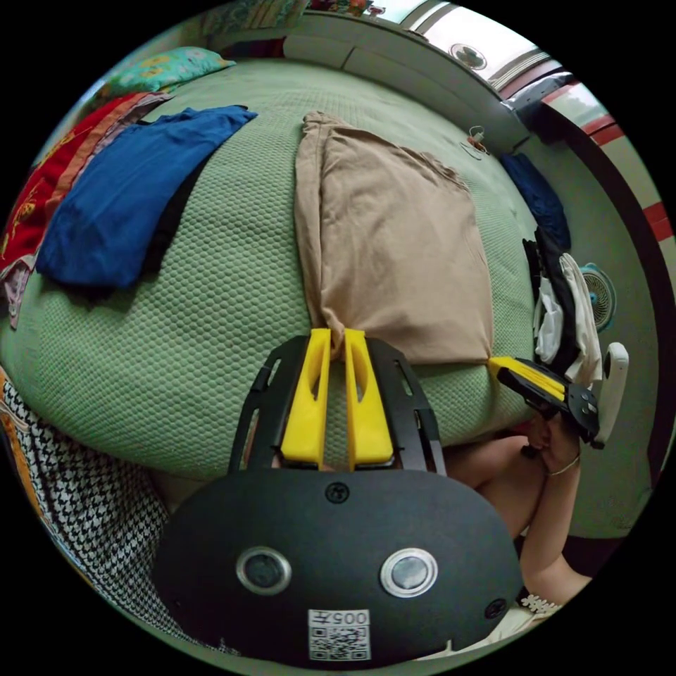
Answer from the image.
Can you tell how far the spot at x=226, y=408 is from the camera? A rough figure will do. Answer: Roughly 17 centimetres
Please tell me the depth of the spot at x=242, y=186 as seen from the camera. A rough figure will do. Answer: Roughly 18 centimetres
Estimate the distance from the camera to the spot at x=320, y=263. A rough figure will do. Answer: Roughly 20 centimetres
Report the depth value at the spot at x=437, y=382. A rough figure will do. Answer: Roughly 25 centimetres
